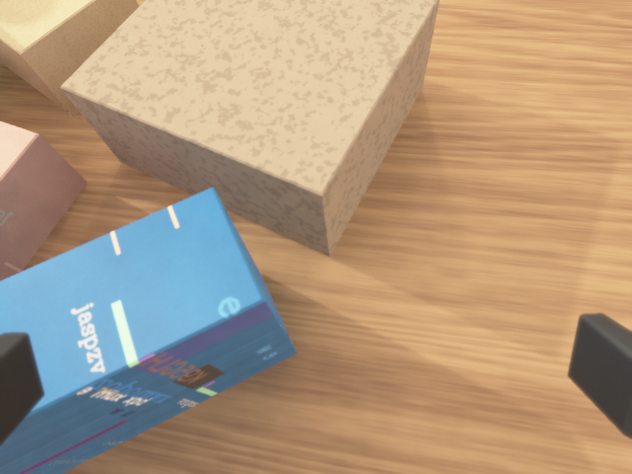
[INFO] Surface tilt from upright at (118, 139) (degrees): 0
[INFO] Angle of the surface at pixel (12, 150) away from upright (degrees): 90
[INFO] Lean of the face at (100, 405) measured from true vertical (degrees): 0
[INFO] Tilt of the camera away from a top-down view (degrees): 26
